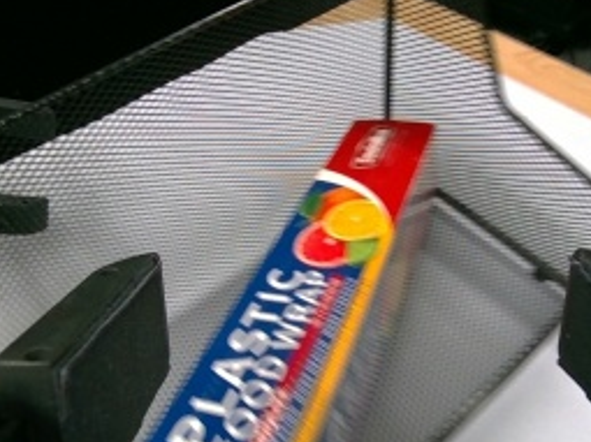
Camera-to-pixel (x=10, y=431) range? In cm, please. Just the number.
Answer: 6.2
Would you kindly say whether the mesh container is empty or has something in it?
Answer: It has something in it
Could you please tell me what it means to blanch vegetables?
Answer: Boil briefly, then cool in iced water
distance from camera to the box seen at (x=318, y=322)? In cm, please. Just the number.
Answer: 19.1
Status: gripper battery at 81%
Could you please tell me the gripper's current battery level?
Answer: The gripper's battery level is 81%.
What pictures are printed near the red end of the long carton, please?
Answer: Colourful slices of citrus fruit
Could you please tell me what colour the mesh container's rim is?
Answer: The rim of the mesh container is black.
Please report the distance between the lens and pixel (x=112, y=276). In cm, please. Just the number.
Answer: 8.8
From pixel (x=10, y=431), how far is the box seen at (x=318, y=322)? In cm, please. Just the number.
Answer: 13.7
